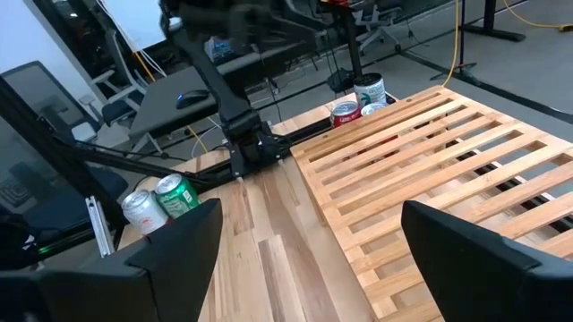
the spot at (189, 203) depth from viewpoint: 56.2 cm
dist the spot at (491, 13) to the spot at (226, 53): 289.1 cm
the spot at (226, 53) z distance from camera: 105.3 cm
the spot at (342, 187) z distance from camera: 34.1 cm
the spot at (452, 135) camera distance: 35.0 cm
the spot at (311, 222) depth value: 53.8 cm
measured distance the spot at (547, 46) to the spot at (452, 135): 282.7 cm
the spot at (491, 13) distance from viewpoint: 273.0 cm
